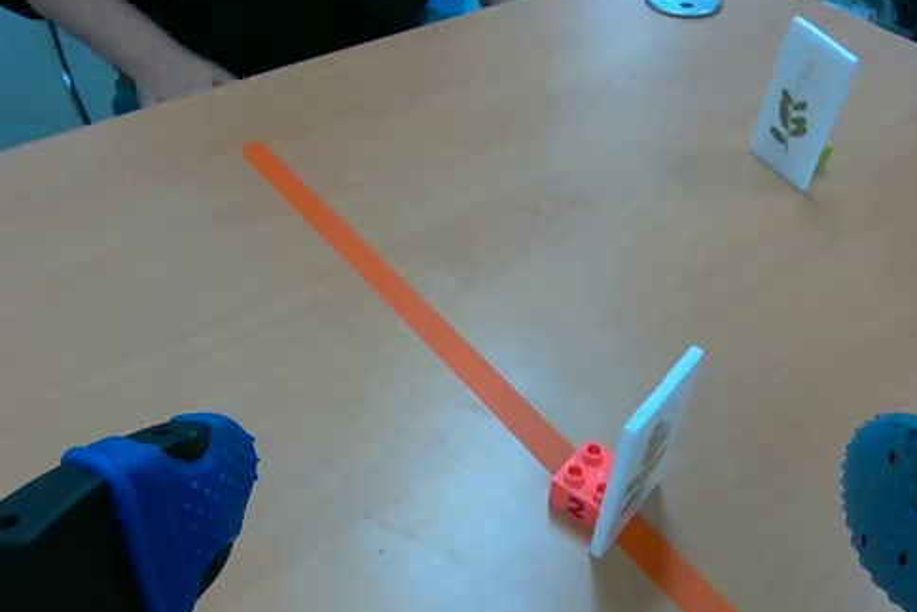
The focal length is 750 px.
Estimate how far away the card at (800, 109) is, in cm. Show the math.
Real span ≈ 9.3 cm
Opposite edges: (777, 171), (828, 36)
Span in pixels = √((828 − 777)² + (171 − 36)²) = 144 px
Depth = focal length × real span / span in pixels = 750 × 9.3 / 144 = 48.4 cm
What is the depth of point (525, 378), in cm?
41.3
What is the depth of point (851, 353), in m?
0.430
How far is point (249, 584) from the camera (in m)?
0.335
